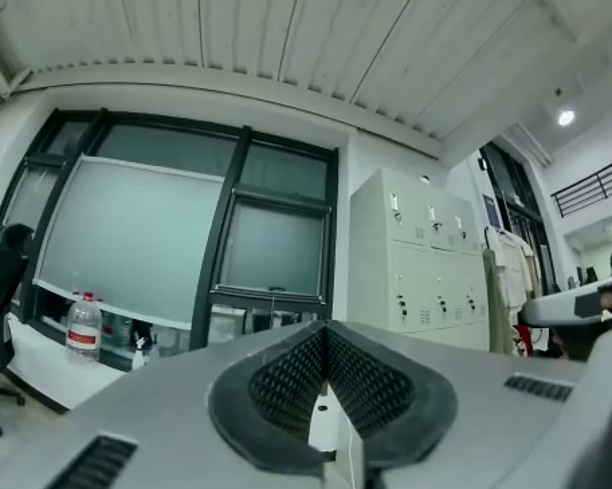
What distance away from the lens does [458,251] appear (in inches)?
41.99

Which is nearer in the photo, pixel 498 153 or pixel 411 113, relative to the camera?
pixel 411 113

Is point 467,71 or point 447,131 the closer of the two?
point 467,71

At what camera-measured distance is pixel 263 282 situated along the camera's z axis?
1.530 meters

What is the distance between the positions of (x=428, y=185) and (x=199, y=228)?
5.459ft

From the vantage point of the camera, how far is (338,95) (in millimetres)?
1633

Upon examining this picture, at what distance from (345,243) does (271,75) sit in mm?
1622

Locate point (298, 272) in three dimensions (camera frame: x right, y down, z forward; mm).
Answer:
(-60, 226, 1616)

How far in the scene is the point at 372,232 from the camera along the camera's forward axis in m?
1.075

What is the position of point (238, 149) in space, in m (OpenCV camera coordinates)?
(-0.604, -0.824, 1.626)

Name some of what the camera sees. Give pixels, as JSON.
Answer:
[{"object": "slatted ceiling", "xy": [228, 8]}]

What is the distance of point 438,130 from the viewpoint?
1.822 metres

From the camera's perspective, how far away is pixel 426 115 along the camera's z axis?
167.9 centimetres

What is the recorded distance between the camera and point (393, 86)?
4.719 ft

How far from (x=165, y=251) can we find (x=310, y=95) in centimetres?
180.4

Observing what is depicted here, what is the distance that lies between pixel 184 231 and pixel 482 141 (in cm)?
302.6

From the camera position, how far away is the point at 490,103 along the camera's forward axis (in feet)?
4.163

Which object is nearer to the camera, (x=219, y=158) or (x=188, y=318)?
(x=188, y=318)
